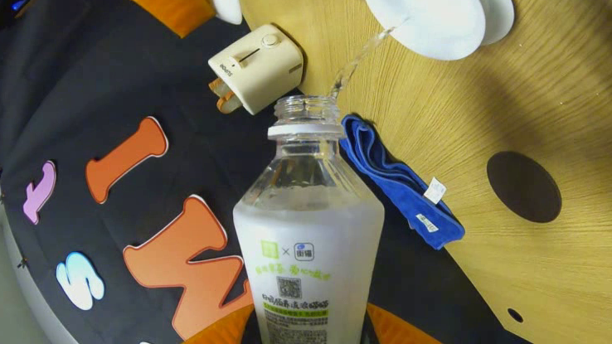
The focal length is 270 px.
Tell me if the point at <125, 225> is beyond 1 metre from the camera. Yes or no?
No.

